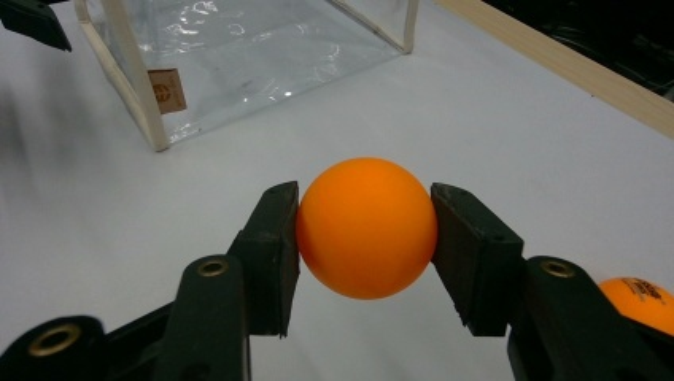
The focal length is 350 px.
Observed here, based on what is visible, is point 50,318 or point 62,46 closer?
point 50,318

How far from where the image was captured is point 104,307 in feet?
0.604

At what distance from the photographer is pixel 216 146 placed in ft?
0.837

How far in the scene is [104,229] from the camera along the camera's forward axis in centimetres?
21.1

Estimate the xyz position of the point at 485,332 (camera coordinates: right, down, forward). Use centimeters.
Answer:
(3.2, 3.0, 7.3)

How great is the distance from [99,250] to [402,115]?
9.17 inches

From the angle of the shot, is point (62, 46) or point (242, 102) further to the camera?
point (242, 102)

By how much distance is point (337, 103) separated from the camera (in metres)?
0.289

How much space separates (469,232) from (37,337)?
0.250 ft

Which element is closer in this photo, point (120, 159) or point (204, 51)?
point (120, 159)

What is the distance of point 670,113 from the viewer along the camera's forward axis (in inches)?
13.17

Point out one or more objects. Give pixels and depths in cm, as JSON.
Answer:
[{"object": "orange ball", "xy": [366, 215], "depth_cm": 7.3}, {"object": "small brown label", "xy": [166, 91], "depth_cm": 22.6}]

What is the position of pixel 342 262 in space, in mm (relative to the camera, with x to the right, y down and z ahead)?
(1, 16, 75)

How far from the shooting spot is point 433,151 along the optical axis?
26.2 cm

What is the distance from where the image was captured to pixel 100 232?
21.0 centimetres

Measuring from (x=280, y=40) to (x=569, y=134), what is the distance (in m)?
0.274

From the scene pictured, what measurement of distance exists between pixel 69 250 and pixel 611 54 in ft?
5.924

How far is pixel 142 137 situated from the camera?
25.8cm
